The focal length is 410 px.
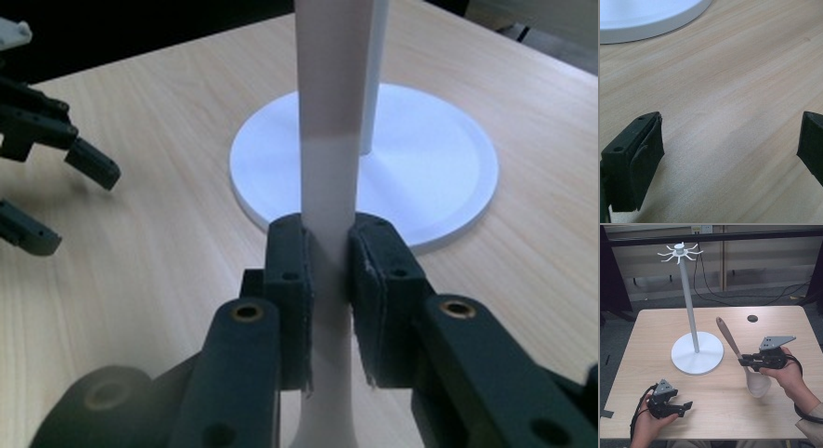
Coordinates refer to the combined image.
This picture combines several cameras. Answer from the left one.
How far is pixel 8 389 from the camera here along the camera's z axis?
8.55 inches

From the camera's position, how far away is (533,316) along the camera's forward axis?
0.777 ft

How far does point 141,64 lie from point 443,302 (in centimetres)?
50.1

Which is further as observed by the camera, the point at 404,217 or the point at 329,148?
the point at 404,217

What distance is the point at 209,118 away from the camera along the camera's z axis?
0.389m

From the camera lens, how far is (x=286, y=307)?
7.5cm

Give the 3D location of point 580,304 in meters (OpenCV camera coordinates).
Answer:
(0.165, 0.048, 0.240)

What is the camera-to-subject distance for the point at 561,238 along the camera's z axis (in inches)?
10.83

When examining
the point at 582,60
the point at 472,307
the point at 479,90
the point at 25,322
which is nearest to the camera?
the point at 472,307

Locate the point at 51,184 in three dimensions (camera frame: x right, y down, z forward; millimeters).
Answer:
(-208, -34, 335)

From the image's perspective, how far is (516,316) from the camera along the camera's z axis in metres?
0.237

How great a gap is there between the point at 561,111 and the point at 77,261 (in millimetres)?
425

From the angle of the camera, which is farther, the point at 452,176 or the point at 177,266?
the point at 452,176

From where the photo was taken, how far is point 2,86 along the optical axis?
10.44 inches

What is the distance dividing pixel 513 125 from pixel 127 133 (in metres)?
0.352

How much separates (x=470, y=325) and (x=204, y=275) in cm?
21.9

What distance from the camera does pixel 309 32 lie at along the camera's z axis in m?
0.075
